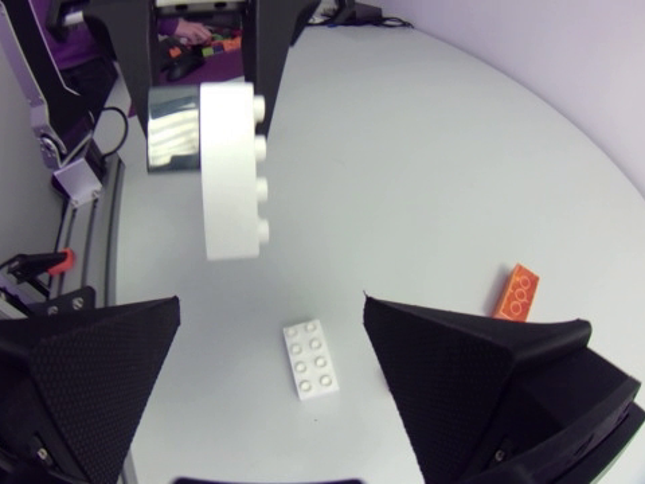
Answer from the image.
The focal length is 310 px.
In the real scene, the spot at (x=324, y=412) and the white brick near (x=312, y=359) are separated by 46 millimetres, point to point.
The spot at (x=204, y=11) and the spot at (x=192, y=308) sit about 257 millimetres from each other.
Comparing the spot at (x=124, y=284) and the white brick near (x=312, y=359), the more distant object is the spot at (x=124, y=284).
